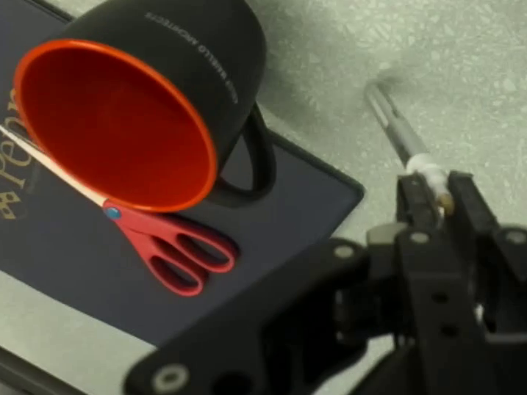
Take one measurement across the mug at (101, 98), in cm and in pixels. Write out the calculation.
Actual size ≈ 10.0 cm
Opposite edges: (16, 106), (258, 84)
Size in the image = sqrt((258 - 16)^2 + (106 - 84)^2) = 243 px
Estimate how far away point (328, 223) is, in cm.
34.3
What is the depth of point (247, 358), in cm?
9.0
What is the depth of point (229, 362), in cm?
8.9
